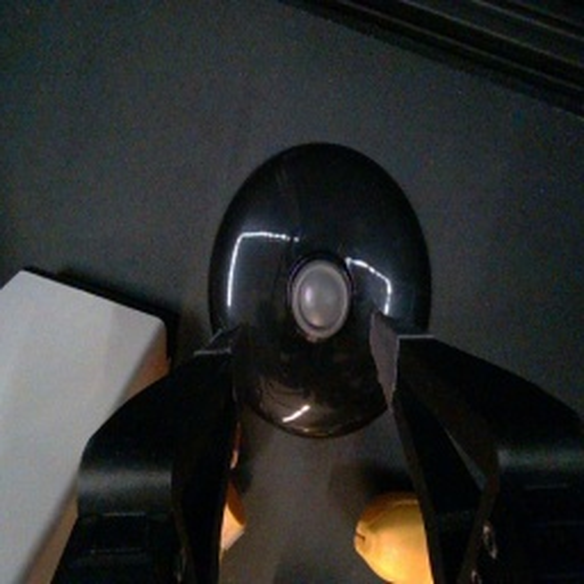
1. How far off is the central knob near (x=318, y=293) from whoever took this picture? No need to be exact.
The range from the camera to the central knob near (x=318, y=293) is 16 cm.
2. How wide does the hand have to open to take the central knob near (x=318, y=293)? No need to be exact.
The physical width of the central knob near (x=318, y=293) comes out to 3 cm.
